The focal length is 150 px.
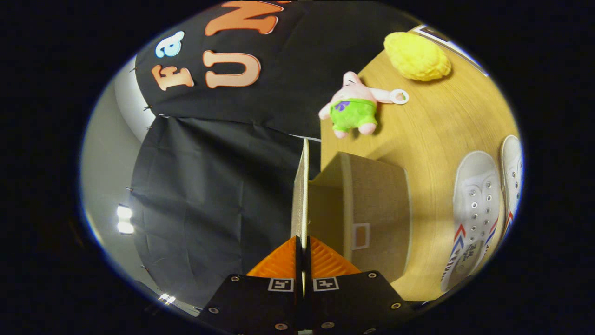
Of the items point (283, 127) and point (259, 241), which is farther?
point (283, 127)

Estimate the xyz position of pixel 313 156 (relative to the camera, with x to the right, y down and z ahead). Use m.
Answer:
(0.074, -0.135, 1.015)

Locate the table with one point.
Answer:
(441,121)

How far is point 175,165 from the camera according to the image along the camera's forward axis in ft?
2.53

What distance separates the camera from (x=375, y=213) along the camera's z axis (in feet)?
0.79

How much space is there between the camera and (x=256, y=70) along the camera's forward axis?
20.60 inches

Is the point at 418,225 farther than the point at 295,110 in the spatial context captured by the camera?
No

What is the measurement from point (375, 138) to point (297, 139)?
2.282ft

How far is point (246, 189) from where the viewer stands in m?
0.84

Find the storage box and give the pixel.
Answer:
[372, 219]

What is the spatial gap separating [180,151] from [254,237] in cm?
81.7

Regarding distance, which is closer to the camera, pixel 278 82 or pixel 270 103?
pixel 278 82

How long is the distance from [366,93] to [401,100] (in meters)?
0.11

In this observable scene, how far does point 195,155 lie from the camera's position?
0.81 meters

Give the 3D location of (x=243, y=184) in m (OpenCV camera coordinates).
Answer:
(-0.342, 0.070, 0.843)

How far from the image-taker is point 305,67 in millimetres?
514

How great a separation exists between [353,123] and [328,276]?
1.376 feet

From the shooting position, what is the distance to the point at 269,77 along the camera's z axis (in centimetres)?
57.7

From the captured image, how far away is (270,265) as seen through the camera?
8.9cm
